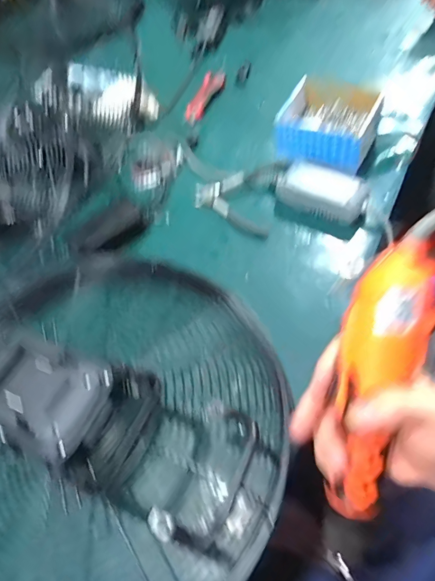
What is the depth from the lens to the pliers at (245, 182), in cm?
58.1
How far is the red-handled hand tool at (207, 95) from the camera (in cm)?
72.2
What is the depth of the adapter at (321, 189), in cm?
54.2
